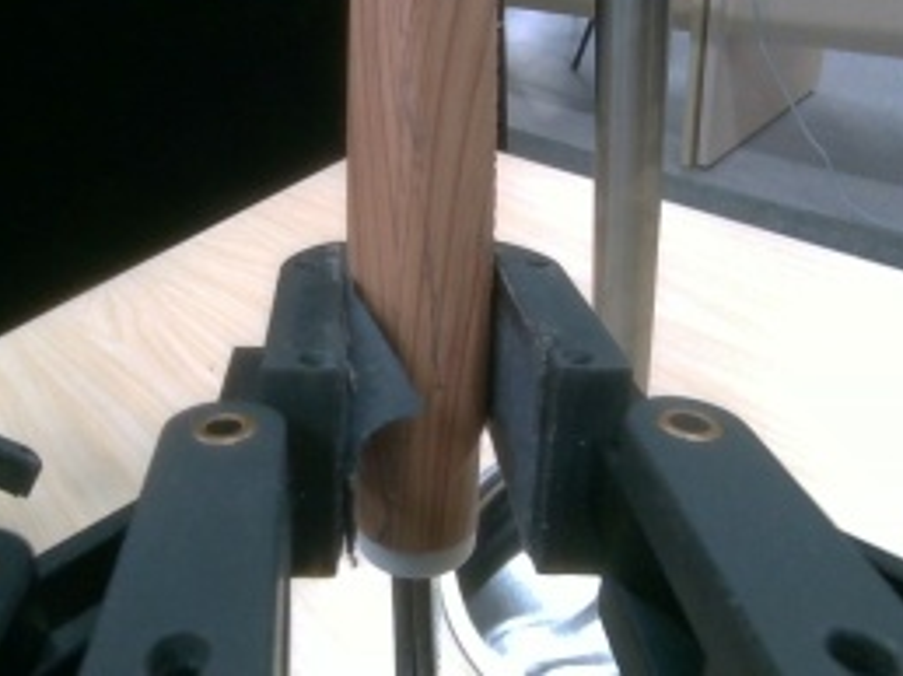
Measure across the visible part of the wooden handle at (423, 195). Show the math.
Real span ≈ 1.8 cm
Edge pixels: (348, 194), (495, 196)
Span in pixels = sqrt((495 - 348)^2 + (196 - 194)^2) = 147 px
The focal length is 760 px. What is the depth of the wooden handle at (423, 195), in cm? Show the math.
Depth = focal length * real span / span in pixels = 760 * 1.8 / 147 = 9.3 cm
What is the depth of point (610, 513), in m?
0.078
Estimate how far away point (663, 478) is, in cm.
6.4
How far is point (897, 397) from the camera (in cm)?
40.0
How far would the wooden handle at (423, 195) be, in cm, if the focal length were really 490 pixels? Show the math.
Depth = focal length * real span / span in pixels = 490 * 1.8 / 147 = 6.0 cm
